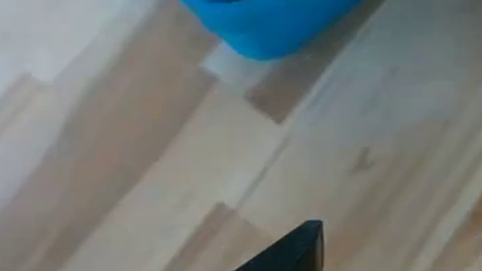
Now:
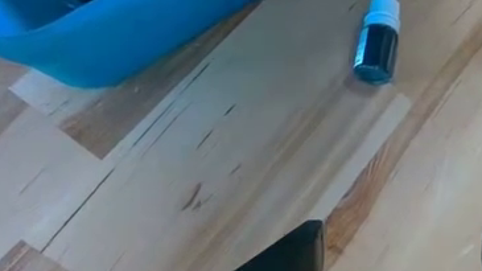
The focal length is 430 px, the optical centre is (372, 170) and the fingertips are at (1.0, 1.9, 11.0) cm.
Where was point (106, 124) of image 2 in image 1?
[282, 93]
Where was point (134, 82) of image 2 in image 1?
[303, 52]
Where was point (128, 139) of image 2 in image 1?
[302, 106]
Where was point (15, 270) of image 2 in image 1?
[216, 228]
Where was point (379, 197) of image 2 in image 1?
out of view
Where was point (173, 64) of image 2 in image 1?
[337, 31]
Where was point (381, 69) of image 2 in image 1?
out of view
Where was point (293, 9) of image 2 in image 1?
out of view
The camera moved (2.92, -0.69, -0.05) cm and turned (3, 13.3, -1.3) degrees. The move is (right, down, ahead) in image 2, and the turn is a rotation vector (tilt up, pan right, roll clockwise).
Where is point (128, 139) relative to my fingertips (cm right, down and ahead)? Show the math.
In image 1: (302, 106)
Lens distortion: small
Without the rotation = (302, 106) rotated by (-3, -13.3, 1.3) degrees = (196, 123)
Parallax in x = 196 - 128 = 68 px
Pixels from centre = 196 - 372 = -176 px
Depth = (focal length × move right - pixels from centre × move ahead) / parallax = (430 × 2.92 - (-176) × (-0.05)) / 68 = (1255.6 - 8.8) / 68 = 1246.8 / 68 = 18.3 cm
Right of the camera ≈ -10.5 cm
Down from the camera ≈ -1.4 cm
Offset = (right, down, depth) - fingertips = (-10.5, -1.4, 18.3) - (1.0, 1.9, 11.0) = (-11.5, -3.3, 7.3) cm
Would the fingertips close on that exact spot? no
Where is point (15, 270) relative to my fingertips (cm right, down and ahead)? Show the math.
In image 1: (216, 228)
Lens distortion: too large to triangulate
Depth ≈ 15.8 cm
Right of the camera ≈ -13.4 cm
Down from the camera ≈ 3.7 cm
Offset = (right, down, depth) - fingertips = (-13.4, 3.7, 15.8) - (1.0, 1.9, 11.0) = (-14.4, 1.8, 4.8) cm
Would the fingertips close on that exact spot? no
